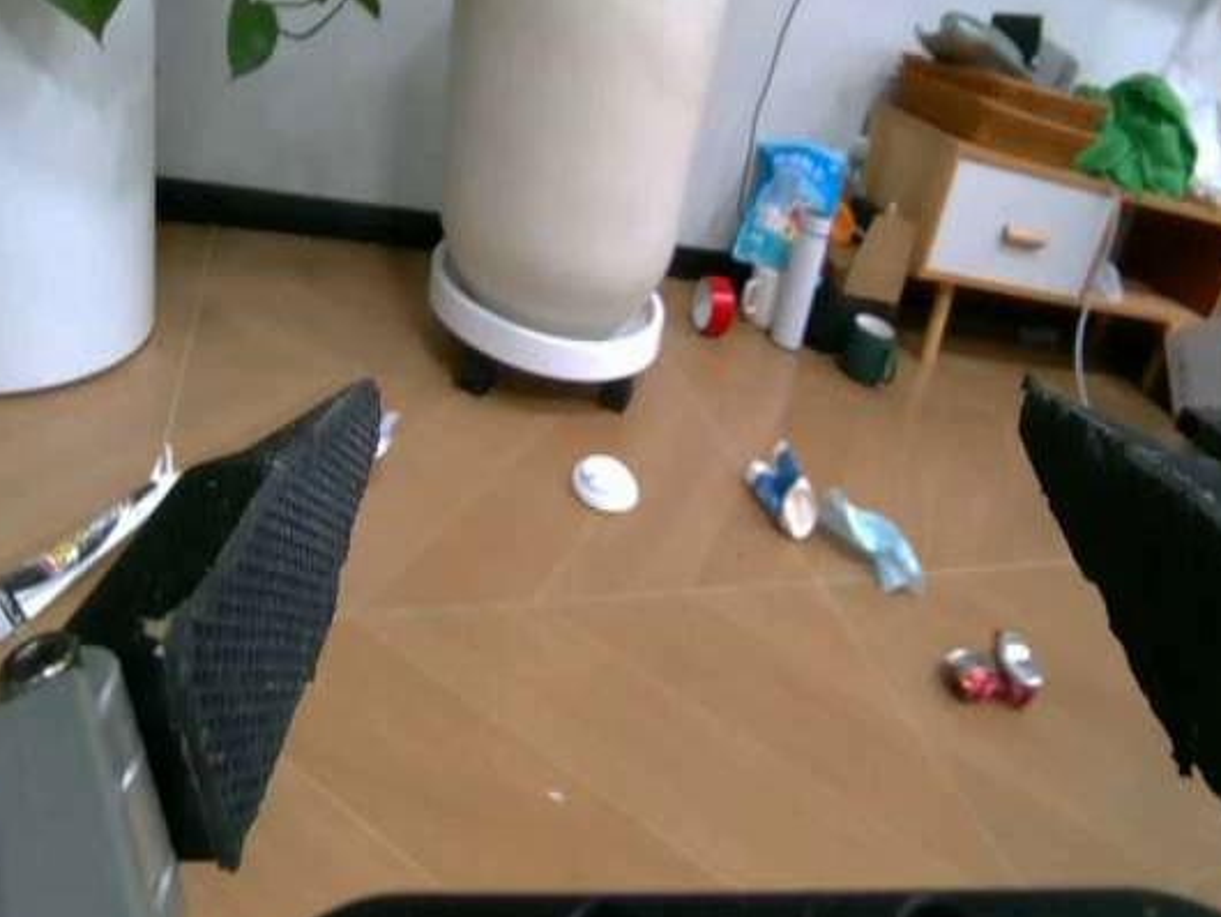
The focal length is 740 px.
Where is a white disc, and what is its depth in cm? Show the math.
Pixel: (607, 487)
Endpoints: (572, 483), (639, 483)
Span in pixels = 639 − 572 = 67 px
Physical span ≈ 9.6 cm
Depth = focal length × physical span ÷ span in pixels = 740 × 9.6 ÷ 67 = 106.0 cm
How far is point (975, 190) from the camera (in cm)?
156.7
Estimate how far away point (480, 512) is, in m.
0.948
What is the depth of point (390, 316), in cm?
128.3
